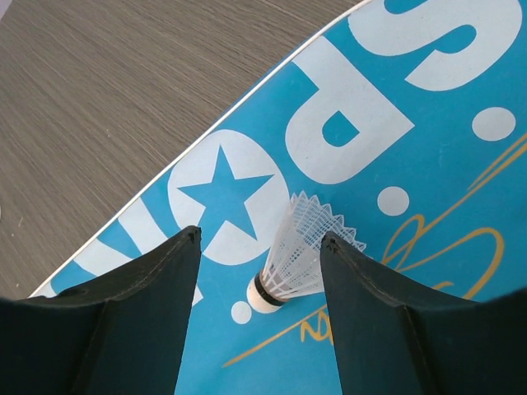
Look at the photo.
Which lateral direction should the bag at [395, 123] be displaced in so that it is horizontally centred in the frame, the camera remaining stationary?
=> Left.
In relation to the shuttlecock at [300, 248], is the bag at [395, 123] right or left in the image?
=> Right.
Image question: is the shuttlecock at [300, 248] up or down from the bag at [395, 123]?
=> Down.
